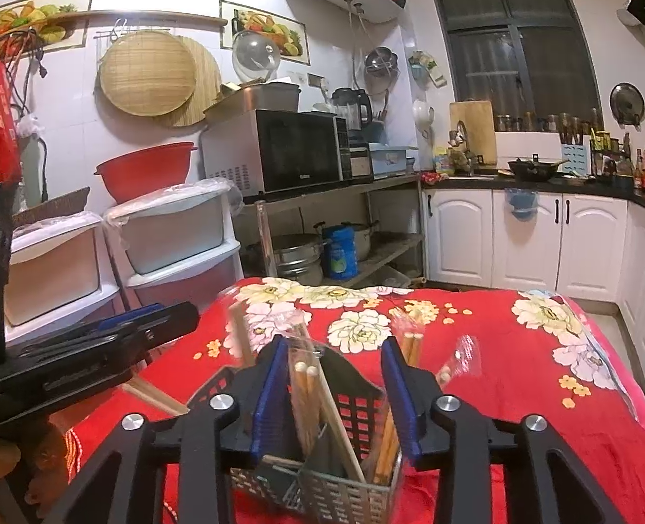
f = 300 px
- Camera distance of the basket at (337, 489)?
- That's 15.7 cm.
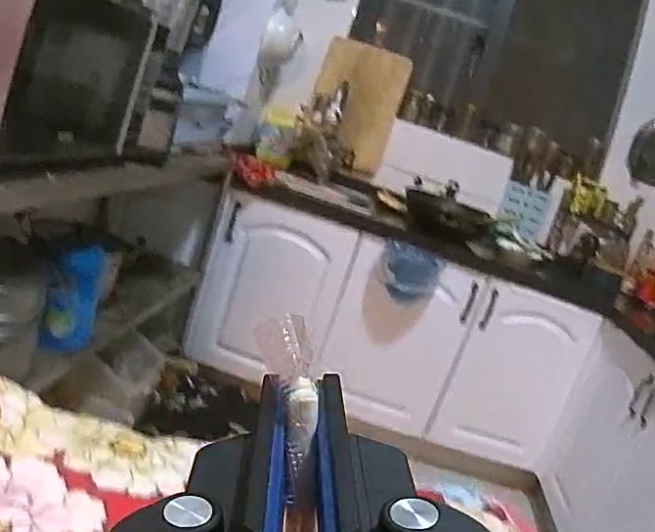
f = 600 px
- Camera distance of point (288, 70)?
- That's 221.9 cm.
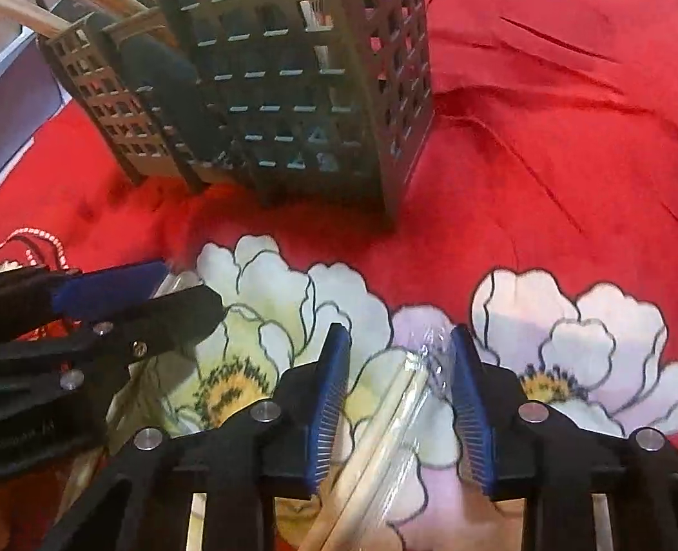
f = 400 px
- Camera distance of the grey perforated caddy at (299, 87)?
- That's 11.2 cm.
